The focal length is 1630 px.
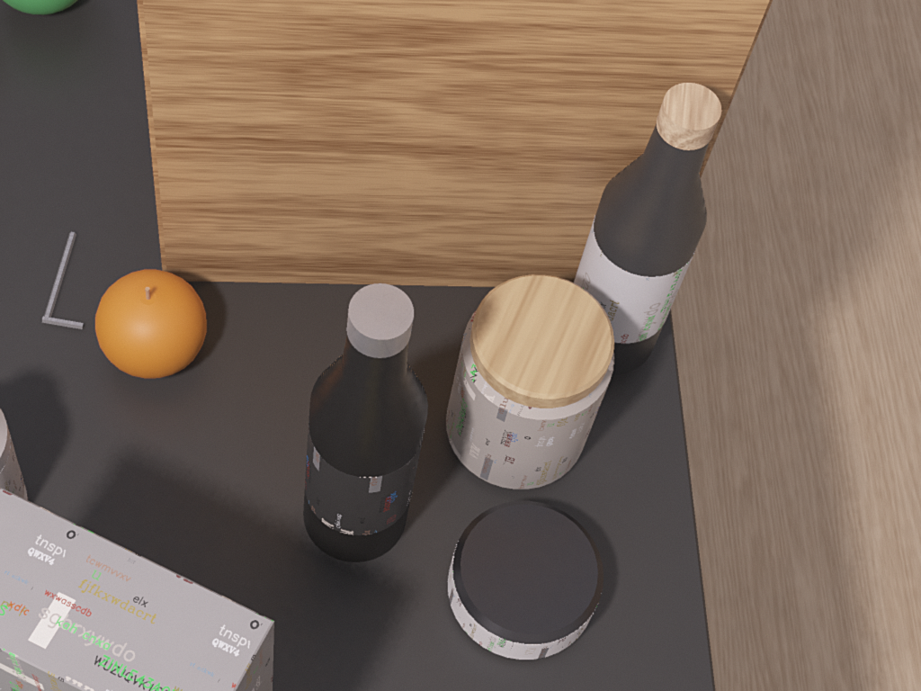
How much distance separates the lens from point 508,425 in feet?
2.94

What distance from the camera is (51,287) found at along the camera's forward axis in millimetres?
1001

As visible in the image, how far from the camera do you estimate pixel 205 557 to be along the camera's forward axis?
0.93 meters

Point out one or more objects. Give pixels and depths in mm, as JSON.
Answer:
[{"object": "bottle", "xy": [365, 432], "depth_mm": 803}, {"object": "jar", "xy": [529, 381], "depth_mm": 871}]

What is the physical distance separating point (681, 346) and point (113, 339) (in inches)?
38.21

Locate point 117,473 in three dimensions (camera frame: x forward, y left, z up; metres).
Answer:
(0.945, 0.199, -0.074)

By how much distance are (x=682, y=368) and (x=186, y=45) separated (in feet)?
3.46

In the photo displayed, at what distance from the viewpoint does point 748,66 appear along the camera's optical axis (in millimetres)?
2010

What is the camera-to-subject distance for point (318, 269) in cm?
100.8

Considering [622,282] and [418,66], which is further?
[622,282]

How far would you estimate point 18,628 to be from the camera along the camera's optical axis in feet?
2.25

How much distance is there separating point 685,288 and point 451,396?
927 mm

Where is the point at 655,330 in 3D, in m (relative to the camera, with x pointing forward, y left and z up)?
(0.979, -0.117, 0.009)

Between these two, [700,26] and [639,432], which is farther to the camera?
[639,432]

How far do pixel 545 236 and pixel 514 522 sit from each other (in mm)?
180

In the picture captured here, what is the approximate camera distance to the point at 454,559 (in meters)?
0.91

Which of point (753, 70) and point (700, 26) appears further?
point (753, 70)

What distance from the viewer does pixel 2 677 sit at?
0.72 metres
